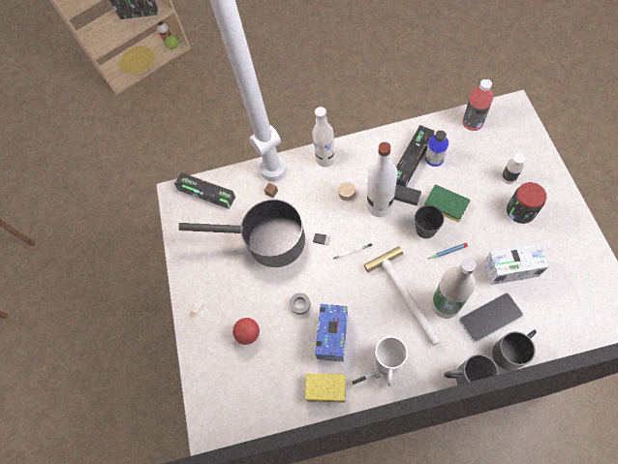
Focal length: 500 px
Input: Camera-to-bottle located at (382, 183) range (meters)? Round it.
Output: 1.3
Input: Depth reading at the mug located at (390, 355) (meters)? Round it.
Output: 1.3
Input: Tell me which of the box located at (515, 263) and point (182, 166) is more distant from the lens.
Output: point (182, 166)
Input: i need the depth for point (194, 181)
Report lengths in meters. Round it.
Output: 1.5
